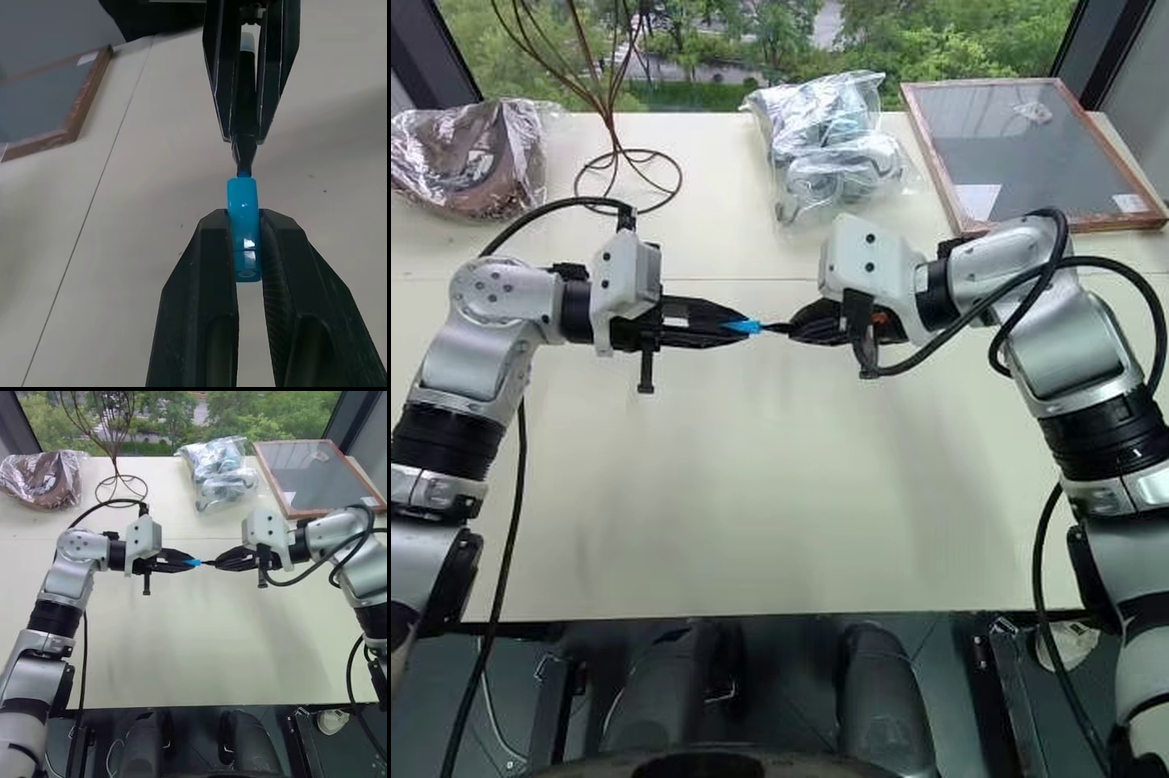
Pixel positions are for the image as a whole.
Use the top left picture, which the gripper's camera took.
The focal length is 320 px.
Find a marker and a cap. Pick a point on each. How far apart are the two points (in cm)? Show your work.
Marker: pixel (244, 148), depth ≈ 11.3 cm
Cap: pixel (244, 218), depth ≈ 9.5 cm
Offset across the image ≈ 2.4 cm
Depth offset = 11.3 - 9.5 = 1.8 cm
Straight-line distance = √(offset across the image² + depth offset²) = √(2.4² + 1.8²) = 3.0 cm
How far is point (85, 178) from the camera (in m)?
0.339
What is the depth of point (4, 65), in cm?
82.7
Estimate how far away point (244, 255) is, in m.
0.091
